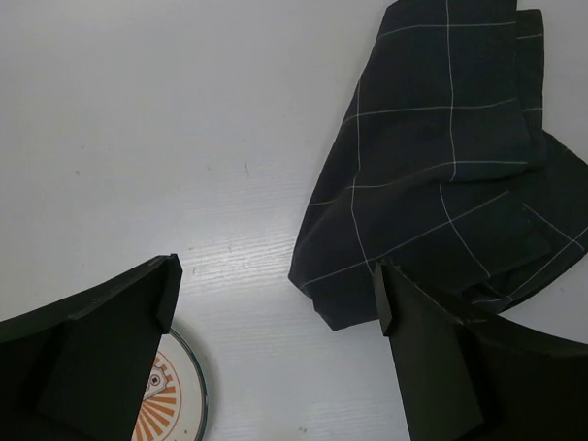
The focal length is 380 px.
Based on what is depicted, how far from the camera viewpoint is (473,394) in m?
0.073

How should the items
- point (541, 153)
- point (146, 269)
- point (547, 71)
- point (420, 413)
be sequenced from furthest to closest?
point (547, 71)
point (541, 153)
point (146, 269)
point (420, 413)

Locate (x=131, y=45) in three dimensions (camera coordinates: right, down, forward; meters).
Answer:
(-0.203, -0.220, 0.473)

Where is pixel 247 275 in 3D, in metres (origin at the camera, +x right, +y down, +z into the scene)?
(-0.052, 0.062, 0.429)

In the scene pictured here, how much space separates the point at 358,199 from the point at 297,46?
0.645ft

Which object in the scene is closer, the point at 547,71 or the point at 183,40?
the point at 547,71

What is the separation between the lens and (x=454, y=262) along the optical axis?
1.263 ft

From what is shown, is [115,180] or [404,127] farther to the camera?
[115,180]

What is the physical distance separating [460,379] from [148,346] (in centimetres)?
9.7

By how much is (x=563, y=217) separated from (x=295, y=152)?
11.25 inches

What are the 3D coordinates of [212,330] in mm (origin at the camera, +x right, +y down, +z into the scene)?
(-93, 124, 430)

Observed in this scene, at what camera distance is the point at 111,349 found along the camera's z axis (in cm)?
10.1

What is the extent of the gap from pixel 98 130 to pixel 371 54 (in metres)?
0.340

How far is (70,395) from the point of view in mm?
83

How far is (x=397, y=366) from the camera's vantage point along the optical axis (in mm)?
125

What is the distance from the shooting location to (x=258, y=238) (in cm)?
43.1

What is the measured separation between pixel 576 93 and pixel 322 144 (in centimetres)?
27.0

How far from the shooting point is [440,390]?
91 millimetres

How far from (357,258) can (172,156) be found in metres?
0.247

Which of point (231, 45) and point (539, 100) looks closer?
point (539, 100)

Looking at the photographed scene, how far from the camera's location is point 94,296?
0.102 m

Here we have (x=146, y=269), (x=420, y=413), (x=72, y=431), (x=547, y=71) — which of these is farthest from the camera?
(x=547, y=71)

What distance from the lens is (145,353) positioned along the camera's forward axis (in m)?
0.124
